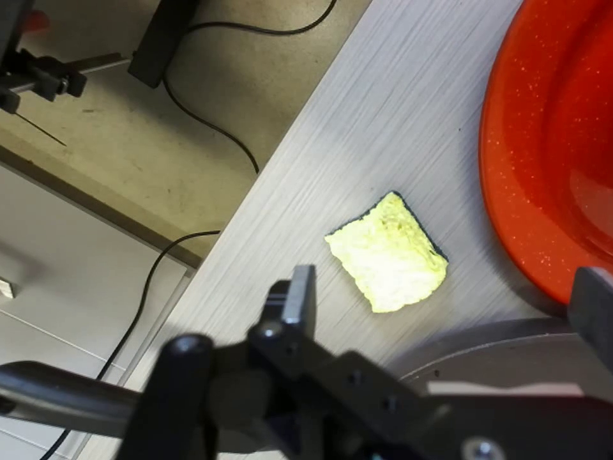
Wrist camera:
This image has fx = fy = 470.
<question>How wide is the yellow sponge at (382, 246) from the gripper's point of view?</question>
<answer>5.2 cm</answer>
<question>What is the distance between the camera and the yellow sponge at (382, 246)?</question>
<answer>27.6 cm</answer>
